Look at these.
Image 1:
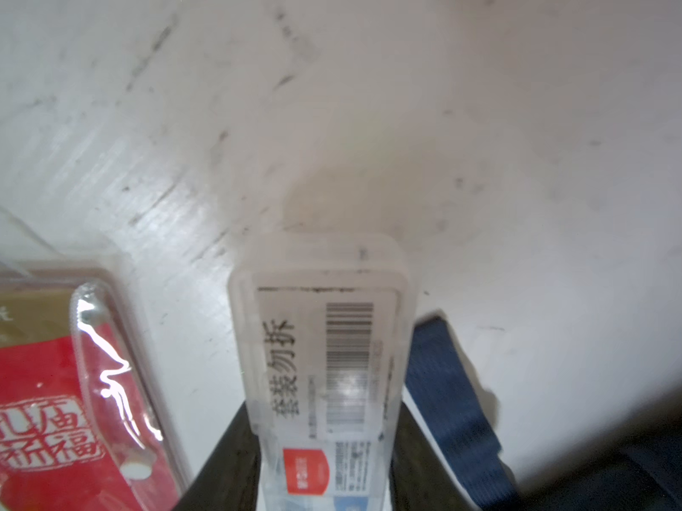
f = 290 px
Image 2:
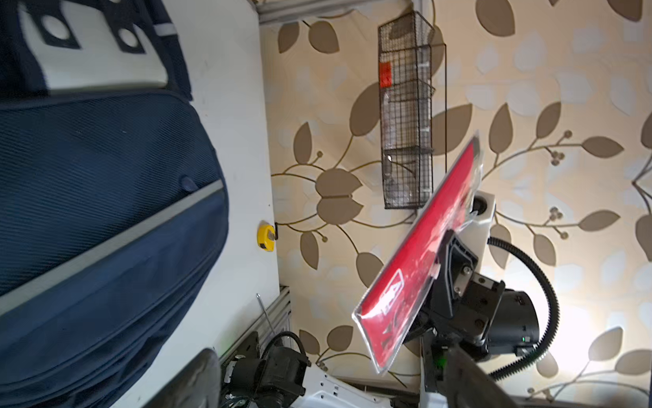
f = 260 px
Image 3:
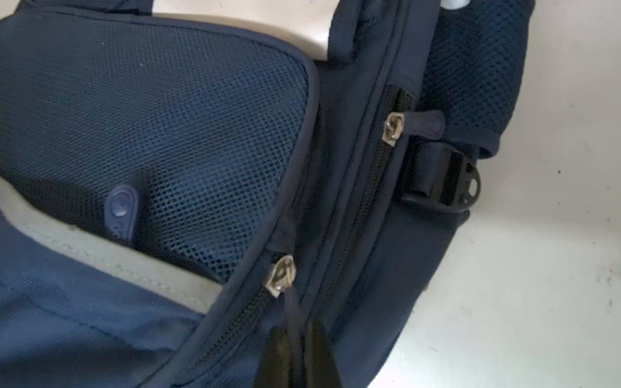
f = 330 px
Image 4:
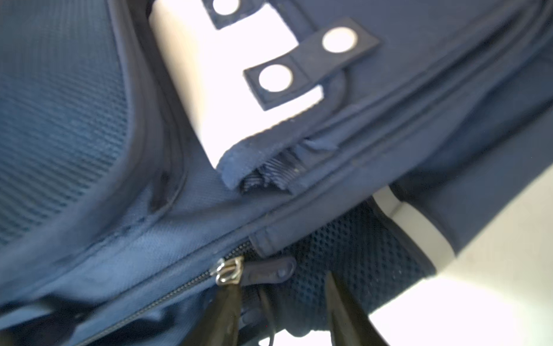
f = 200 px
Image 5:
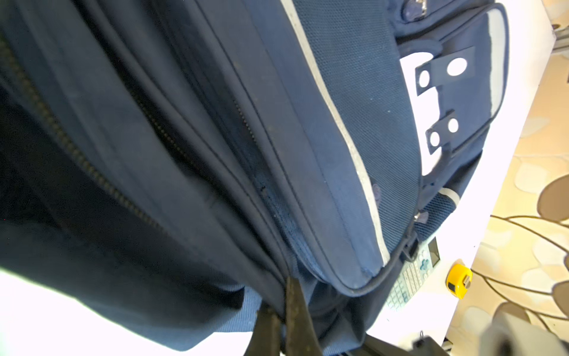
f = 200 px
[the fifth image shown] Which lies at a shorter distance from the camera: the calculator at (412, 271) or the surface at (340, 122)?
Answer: surface at (340, 122)
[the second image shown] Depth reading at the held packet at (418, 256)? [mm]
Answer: 173
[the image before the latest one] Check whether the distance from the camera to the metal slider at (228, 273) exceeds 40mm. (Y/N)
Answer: Y.
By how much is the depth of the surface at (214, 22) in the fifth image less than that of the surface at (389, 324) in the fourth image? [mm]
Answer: 68
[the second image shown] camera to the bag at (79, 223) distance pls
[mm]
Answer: 199
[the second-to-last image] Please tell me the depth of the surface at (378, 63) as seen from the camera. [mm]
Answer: 84
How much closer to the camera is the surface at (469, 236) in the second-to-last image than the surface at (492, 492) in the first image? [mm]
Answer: 82
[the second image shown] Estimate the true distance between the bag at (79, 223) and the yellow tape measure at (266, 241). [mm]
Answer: 450
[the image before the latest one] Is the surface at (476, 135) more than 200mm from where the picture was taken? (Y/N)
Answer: N.
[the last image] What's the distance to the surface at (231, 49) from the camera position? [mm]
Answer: 73
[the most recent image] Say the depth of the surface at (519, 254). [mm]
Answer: 451
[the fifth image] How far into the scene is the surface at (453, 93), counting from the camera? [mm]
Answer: 203
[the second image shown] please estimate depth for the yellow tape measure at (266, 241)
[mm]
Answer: 641
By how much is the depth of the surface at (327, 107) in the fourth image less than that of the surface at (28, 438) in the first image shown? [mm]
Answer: 22
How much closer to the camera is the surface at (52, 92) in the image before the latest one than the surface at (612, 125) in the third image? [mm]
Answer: 123
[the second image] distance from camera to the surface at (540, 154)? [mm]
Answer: 620
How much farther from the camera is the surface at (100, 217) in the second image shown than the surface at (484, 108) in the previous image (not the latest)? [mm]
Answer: 126
